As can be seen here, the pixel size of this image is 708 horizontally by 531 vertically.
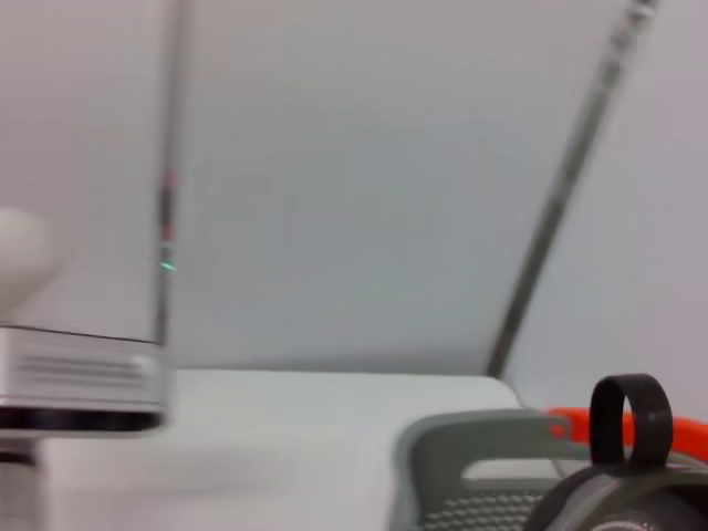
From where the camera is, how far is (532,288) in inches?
29.78

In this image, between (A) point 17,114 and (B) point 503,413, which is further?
(A) point 17,114

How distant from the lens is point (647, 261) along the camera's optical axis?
0.65 metres

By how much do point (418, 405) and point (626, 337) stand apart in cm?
22.2

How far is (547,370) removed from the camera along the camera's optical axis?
76.6 centimetres

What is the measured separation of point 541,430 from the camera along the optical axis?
44.7 centimetres

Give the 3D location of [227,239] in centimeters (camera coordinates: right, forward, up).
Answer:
(-13.2, 66.7, 3.0)

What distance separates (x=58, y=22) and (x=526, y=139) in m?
0.42

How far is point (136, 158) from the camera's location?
61.5 cm

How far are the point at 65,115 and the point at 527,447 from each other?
469 millimetres

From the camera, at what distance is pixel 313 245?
26.71 inches

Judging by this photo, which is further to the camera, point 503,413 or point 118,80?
point 118,80

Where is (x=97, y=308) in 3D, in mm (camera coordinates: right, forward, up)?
(-270, 696, -40)

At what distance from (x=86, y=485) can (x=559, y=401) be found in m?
0.48

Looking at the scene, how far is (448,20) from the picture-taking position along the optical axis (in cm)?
57.1

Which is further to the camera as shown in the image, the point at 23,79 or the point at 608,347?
the point at 608,347

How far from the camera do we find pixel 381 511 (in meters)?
0.59
